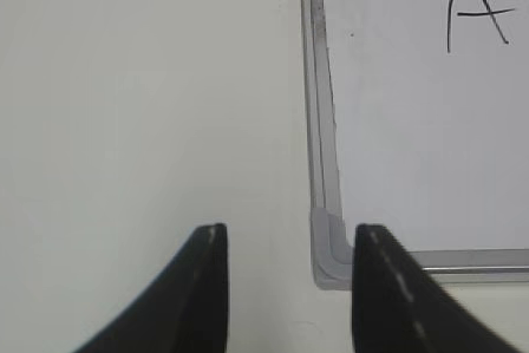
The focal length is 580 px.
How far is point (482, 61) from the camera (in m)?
0.443
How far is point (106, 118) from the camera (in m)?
0.432
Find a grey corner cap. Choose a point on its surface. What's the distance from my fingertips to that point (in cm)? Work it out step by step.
Where the fingertips would meet: pixel (282, 284), depth ≈ 12.0 cm
Grey corner cap: pixel (331, 249), depth ≈ 35.7 cm
Forward = object depth − fingertip depth = 35.7 − 12.0 = 23.7 cm
Right of the fingertips ≈ 3.5 cm
Down from the fingertips ≈ 4.9 cm
Distance = √(forward² + right² + down²) = √(23.7² + 3.5² + 4.9²) = 24.5 cm
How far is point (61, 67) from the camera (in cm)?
46.6
